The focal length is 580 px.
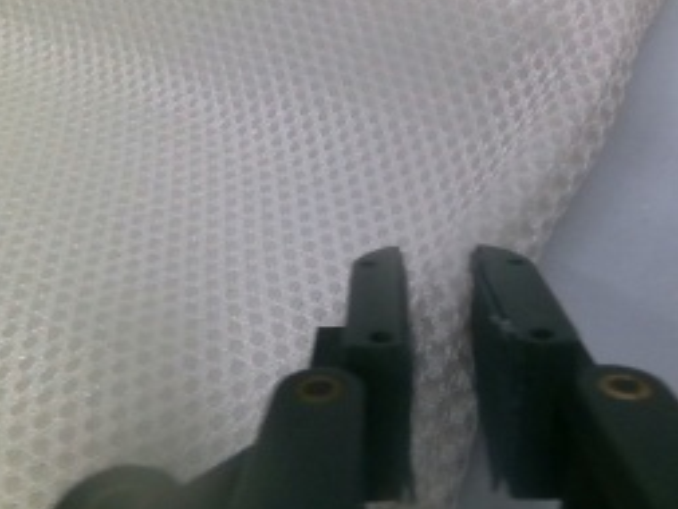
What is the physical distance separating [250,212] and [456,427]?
59 millimetres

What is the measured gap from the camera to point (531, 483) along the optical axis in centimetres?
7.1

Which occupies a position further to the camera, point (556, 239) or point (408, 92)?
point (408, 92)

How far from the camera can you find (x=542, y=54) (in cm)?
12.2

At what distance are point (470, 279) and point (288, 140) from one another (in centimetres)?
5.7

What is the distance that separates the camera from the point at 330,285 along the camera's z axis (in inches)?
4.04

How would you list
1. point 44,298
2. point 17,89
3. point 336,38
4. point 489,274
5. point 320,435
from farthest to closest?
point 17,89, point 336,38, point 44,298, point 489,274, point 320,435

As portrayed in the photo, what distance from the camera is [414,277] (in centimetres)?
10.0

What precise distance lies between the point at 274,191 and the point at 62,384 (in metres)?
0.052

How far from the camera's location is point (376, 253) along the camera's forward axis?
99 mm

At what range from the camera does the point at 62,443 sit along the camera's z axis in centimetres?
9.6

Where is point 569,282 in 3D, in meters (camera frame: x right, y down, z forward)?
(0.045, 0.006, 0.111)

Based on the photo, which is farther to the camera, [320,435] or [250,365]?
[250,365]

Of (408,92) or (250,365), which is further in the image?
(408,92)

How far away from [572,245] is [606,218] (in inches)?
0.57

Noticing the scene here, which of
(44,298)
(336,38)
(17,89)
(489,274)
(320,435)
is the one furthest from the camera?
(17,89)

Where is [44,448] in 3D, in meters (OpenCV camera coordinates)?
(-0.047, 0.031, 0.096)

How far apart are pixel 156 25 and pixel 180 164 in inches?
2.14

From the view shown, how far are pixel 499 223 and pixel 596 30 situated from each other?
56 mm

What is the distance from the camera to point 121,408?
98 millimetres

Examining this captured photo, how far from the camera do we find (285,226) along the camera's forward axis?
115 mm

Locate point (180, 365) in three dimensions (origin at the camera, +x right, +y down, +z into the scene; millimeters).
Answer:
(-26, 19, 100)

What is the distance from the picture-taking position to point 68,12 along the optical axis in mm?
174
